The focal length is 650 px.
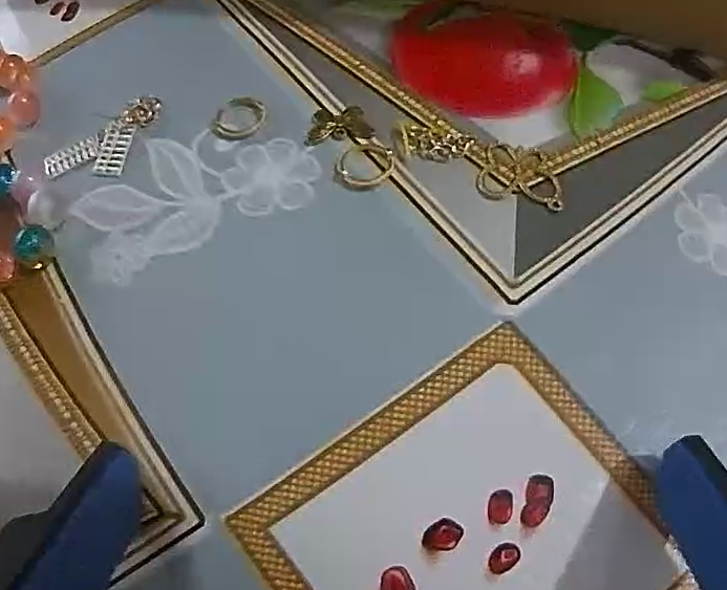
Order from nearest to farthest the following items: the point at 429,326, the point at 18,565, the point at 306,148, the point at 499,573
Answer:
1. the point at 18,565
2. the point at 499,573
3. the point at 429,326
4. the point at 306,148

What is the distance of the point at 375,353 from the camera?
0.404 feet

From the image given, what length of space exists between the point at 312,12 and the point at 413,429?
4.65 inches

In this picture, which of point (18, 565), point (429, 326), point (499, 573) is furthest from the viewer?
point (429, 326)

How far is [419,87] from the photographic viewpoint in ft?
0.504

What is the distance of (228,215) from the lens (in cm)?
13.8

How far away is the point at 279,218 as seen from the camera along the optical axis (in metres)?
0.138

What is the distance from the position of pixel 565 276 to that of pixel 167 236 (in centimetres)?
8.6

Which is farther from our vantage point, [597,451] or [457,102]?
[457,102]

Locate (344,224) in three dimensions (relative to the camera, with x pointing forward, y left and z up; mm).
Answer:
(136, 4, 15)

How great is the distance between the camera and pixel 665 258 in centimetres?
13.1

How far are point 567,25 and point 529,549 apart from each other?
138mm

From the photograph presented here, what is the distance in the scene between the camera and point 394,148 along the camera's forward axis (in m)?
0.145

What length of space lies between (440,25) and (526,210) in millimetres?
63

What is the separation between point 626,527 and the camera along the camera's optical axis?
0.348 feet

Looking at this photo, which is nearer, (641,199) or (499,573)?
(499,573)

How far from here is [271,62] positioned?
0.159 meters

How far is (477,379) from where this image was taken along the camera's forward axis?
0.394 feet

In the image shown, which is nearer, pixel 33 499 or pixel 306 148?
pixel 33 499

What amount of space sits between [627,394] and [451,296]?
0.040m

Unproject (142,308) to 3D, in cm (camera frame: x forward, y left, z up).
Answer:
(12.9, 4.6, -0.3)

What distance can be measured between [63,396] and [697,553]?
121 mm

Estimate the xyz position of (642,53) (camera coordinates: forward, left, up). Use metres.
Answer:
(0.160, -0.078, 0.067)
